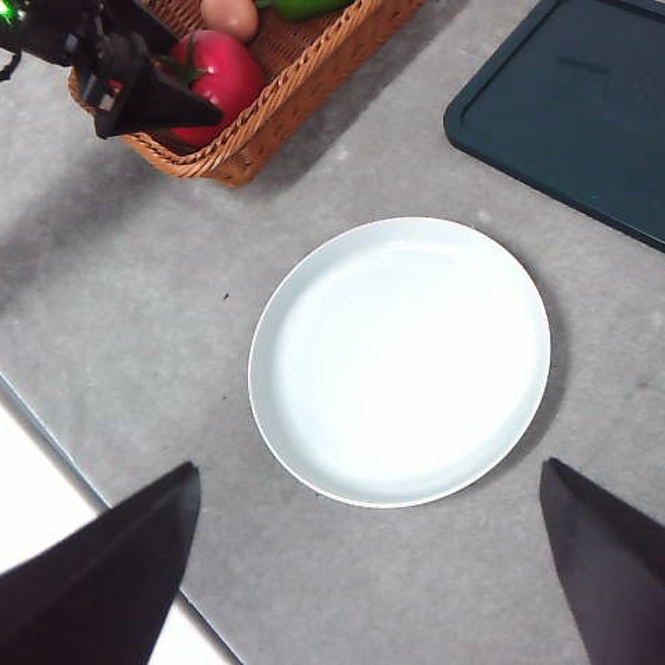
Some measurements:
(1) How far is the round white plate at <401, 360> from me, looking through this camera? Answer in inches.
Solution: approximately 15.1in
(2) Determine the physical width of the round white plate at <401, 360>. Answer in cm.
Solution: approximately 18.4cm
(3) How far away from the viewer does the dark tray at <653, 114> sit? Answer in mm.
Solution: approximately 403mm
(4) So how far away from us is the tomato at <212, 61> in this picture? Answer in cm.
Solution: approximately 45.4cm
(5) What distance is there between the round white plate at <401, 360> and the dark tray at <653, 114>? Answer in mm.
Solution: approximately 227mm
